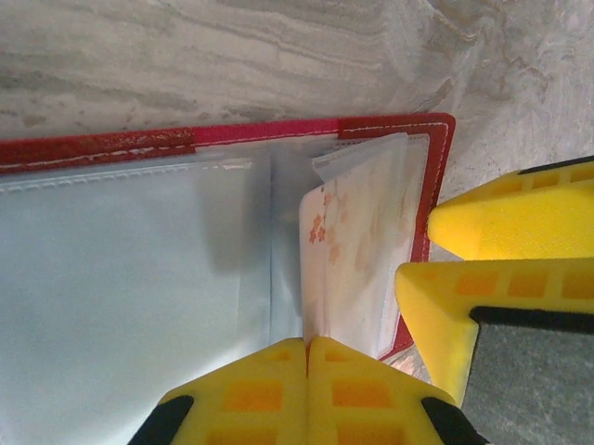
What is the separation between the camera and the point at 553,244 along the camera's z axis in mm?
123

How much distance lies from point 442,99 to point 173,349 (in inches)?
4.78

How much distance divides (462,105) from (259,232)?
0.10 meters

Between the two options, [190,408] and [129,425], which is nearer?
[190,408]

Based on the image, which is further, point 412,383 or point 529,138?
point 529,138

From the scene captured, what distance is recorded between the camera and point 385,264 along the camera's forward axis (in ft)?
0.43

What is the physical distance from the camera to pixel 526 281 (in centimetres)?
8.5

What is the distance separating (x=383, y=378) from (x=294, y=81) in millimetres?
70

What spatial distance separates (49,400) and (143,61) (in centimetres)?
7.2

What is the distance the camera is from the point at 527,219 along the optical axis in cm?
12.4

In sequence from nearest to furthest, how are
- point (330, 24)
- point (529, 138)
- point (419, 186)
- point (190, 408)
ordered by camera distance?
point (190, 408), point (330, 24), point (419, 186), point (529, 138)

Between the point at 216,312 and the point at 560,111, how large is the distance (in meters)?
0.23

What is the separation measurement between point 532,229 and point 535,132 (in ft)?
0.35

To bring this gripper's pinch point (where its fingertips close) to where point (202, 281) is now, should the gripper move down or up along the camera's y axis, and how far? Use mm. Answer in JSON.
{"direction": "up", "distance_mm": 21}

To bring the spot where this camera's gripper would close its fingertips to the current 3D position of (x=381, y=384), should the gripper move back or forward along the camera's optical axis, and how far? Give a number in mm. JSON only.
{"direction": "back", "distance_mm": 25}

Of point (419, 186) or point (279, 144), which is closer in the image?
point (279, 144)

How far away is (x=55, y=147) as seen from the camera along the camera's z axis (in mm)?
62

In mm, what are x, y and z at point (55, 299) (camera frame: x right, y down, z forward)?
(-48, 15, 70)

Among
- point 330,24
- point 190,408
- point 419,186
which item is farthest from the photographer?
point 419,186

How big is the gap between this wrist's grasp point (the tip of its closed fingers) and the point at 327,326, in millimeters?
11

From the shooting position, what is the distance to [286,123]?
0.09m

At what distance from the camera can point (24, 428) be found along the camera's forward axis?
0.246 ft

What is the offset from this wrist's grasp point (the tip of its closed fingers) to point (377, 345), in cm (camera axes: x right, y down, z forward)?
(2.9, 1.4, 5.2)

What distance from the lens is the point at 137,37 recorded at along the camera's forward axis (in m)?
0.07

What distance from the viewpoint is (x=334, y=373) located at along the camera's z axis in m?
0.07

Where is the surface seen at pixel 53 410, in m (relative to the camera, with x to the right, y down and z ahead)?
(-0.053, 0.040, 0.077)

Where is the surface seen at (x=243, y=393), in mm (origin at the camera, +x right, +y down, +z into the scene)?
(-11, 31, 67)
